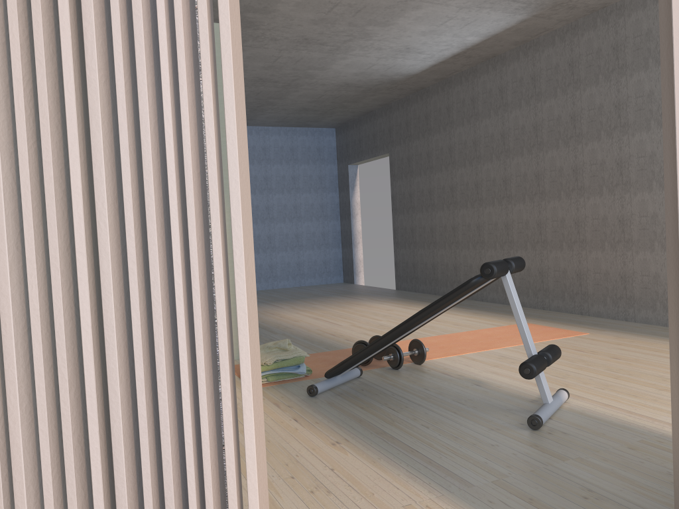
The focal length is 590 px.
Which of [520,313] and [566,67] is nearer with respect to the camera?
[520,313]

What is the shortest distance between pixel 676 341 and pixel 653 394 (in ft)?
6.72

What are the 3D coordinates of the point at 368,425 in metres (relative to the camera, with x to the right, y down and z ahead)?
(0.14, 0.81, 2.79)

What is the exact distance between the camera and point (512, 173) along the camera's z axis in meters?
6.39

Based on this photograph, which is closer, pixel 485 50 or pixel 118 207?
pixel 118 207

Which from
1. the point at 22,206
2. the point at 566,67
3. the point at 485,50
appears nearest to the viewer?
the point at 22,206

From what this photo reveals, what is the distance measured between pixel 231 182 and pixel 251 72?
6.17 m

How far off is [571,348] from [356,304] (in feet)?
11.4

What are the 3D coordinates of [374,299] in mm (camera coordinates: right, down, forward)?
(458, 598, 7744)

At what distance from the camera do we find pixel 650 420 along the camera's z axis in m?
2.65

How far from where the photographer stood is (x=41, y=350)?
2.41 feet

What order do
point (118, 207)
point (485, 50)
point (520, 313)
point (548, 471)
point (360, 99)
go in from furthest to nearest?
1. point (360, 99)
2. point (485, 50)
3. point (520, 313)
4. point (548, 471)
5. point (118, 207)

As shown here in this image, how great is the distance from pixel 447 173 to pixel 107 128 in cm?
695

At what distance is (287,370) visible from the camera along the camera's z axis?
12.1 ft

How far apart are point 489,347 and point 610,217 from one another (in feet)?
6.18

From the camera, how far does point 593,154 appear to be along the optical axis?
5387 mm

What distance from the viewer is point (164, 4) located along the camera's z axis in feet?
2.60

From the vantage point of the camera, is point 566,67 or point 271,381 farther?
point 566,67

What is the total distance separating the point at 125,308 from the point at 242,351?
6.8 inches

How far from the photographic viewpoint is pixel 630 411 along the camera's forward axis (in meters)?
2.79

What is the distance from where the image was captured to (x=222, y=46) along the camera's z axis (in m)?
0.83

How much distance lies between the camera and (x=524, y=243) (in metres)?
6.29

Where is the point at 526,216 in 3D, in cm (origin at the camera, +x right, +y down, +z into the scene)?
(198, -40, 622)
